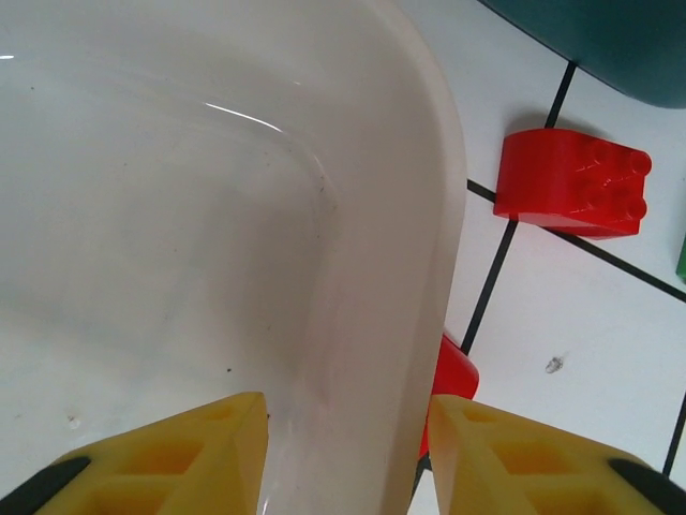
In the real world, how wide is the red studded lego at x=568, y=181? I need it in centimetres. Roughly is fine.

About 4 cm across.

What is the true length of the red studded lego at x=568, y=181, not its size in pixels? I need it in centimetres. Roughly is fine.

I make the red studded lego at x=568, y=181 about 5 cm.

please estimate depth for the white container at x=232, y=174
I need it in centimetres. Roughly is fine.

Looks like 14 cm.

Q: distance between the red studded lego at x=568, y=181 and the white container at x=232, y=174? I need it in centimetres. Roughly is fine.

12 cm or so.

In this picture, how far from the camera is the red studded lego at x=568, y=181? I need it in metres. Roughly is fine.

0.15 m from the camera.

